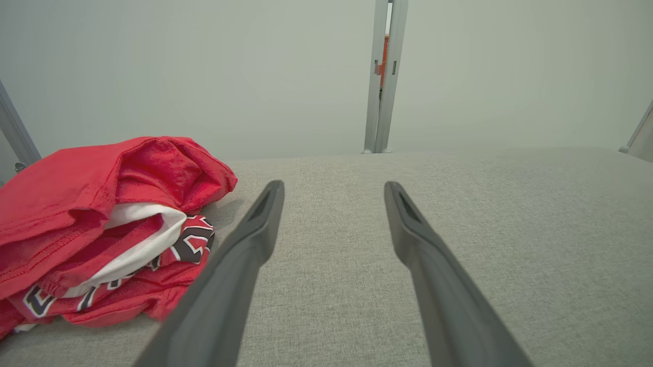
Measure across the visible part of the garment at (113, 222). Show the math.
Real size ≈ 14.3 cm
Opposite edges: (105, 145), (125, 321)
Size in pixels = √((125 − 105)² + (321 − 145)²) = 177 px
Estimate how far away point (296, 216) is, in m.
0.299
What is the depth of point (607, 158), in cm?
47.6
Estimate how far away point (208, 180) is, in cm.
26.4
